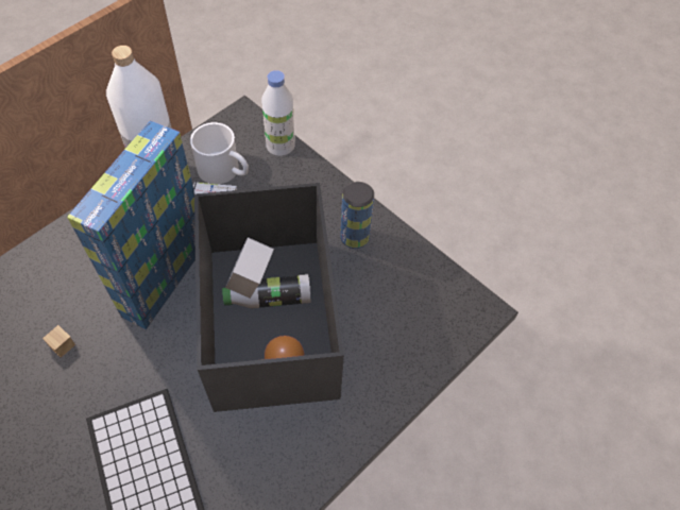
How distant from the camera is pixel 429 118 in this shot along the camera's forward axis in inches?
103.79

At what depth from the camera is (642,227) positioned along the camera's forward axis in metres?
2.385

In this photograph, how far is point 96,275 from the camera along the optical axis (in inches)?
46.27

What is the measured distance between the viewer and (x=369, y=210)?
1131mm

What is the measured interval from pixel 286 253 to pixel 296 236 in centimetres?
3.8

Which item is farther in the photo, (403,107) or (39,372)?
(403,107)

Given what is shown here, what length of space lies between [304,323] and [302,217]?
17.9 cm

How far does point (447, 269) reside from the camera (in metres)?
1.202

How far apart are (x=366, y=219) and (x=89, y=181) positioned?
0.827 m

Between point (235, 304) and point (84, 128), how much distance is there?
0.659m

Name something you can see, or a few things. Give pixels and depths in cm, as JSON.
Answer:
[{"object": "bottle", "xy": [273, 293], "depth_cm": 111.3}, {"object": "block", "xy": [249, 268], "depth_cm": 105.5}, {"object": "can", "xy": [356, 214], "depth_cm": 112.6}]

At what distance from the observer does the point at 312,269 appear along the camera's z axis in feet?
3.908

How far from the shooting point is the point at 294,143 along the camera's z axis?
52.90 inches

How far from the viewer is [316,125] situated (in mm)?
2603

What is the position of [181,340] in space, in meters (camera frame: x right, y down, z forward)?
(-0.264, 0.142, 1.114)

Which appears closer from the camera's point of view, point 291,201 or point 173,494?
point 173,494

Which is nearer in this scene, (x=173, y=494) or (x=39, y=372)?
(x=173, y=494)

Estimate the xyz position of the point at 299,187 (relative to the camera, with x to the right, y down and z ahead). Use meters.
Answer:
(-0.065, -0.107, 1.078)
